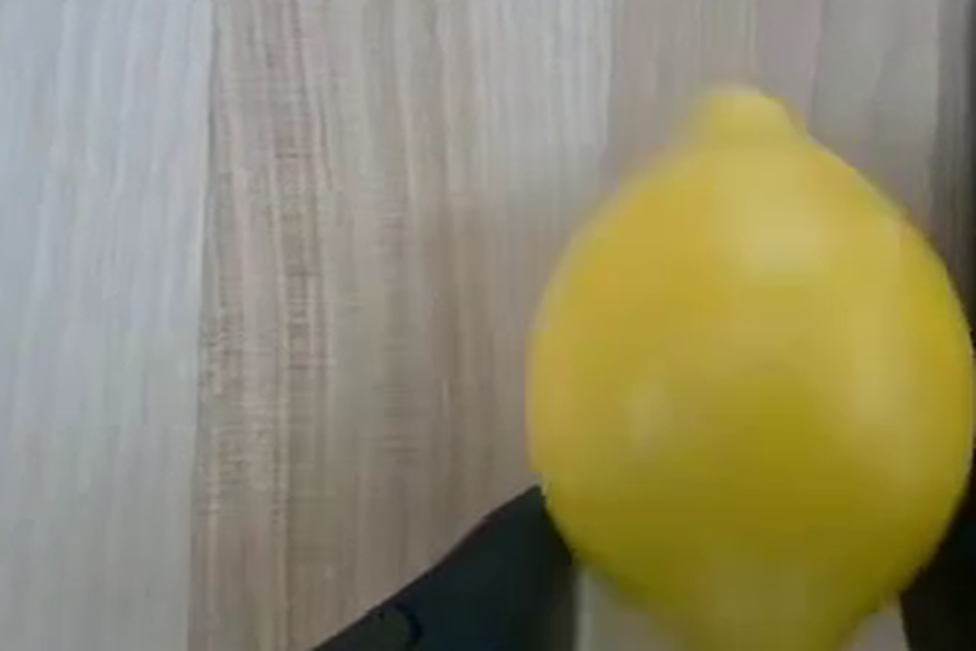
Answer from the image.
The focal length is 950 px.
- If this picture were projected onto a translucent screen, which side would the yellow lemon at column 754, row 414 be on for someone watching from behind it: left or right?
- left
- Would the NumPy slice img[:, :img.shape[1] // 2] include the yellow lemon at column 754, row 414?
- no
